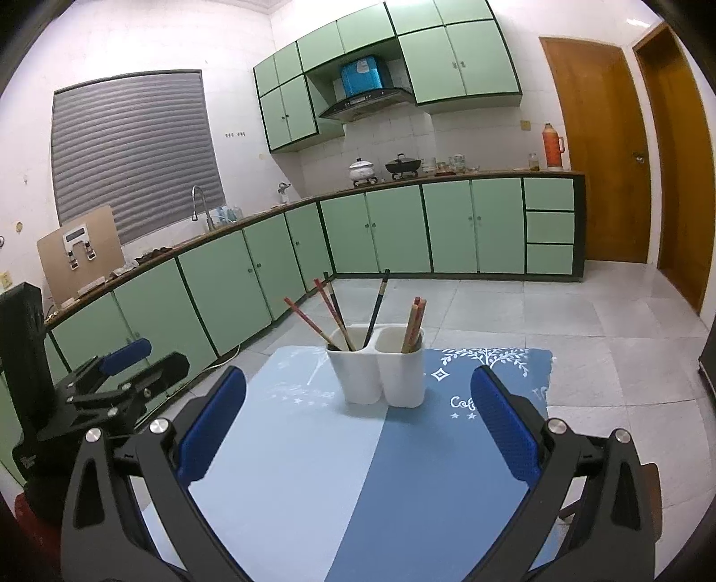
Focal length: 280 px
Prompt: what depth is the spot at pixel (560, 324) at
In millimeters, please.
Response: It's 1213 millimeters away.

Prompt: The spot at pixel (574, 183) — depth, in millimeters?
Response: 1252 millimeters or so.

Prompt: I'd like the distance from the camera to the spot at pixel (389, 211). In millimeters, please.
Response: Looks like 2041 millimeters.

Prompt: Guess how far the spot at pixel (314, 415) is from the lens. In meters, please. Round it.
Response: I'd say 0.45 meters.

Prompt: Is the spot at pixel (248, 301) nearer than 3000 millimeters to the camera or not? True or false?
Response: True

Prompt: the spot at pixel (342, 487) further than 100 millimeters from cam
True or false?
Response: True

